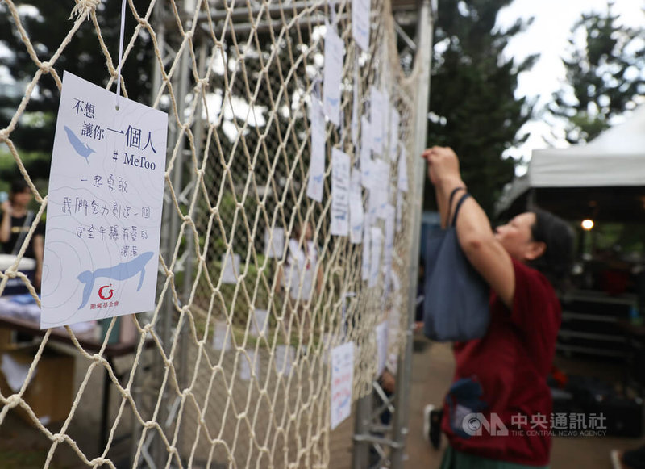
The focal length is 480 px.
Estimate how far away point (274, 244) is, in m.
1.458
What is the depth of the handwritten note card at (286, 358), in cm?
130.7
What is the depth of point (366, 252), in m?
1.376
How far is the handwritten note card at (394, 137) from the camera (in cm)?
178.3
